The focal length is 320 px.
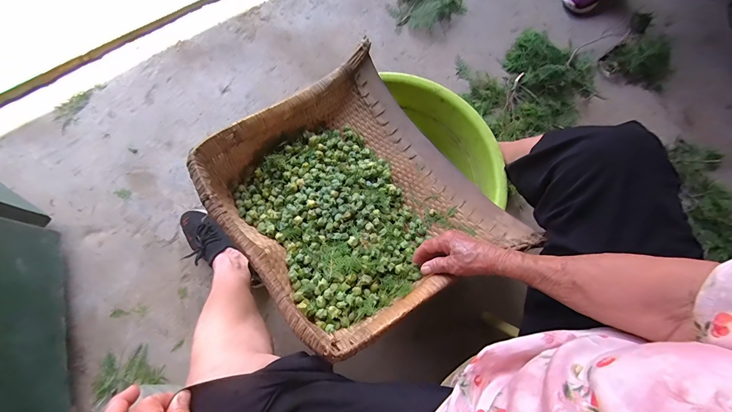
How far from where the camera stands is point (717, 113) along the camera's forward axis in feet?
2.94

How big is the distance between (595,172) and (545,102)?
57.9cm

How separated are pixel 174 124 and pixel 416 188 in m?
0.65

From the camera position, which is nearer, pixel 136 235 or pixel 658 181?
pixel 658 181

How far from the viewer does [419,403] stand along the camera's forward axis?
385 mm

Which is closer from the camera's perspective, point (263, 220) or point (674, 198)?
point (674, 198)

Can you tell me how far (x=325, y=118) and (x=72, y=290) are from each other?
663 mm

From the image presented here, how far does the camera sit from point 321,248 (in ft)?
1.71

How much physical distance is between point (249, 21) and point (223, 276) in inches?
29.44

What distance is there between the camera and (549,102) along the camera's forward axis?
86.6 centimetres

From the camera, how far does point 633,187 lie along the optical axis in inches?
15.37

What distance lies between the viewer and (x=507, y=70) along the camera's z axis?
0.96 meters

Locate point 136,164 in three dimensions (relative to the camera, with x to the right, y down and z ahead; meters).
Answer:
(-0.570, -0.102, 0.796)

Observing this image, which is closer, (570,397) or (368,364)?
(570,397)

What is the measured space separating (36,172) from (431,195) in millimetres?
940

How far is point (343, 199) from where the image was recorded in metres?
0.55

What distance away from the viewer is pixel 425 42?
3.128 feet

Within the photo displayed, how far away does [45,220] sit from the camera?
697 millimetres

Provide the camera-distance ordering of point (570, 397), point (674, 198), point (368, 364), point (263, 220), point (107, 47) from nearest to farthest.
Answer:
point (570, 397), point (674, 198), point (263, 220), point (368, 364), point (107, 47)

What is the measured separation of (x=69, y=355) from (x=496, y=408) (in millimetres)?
828

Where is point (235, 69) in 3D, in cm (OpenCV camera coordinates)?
(-36.1, -37.7, 89.0)

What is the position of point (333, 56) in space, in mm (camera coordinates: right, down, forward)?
(-92, -419, 902)

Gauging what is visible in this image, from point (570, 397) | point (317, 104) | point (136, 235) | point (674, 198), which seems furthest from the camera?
point (136, 235)
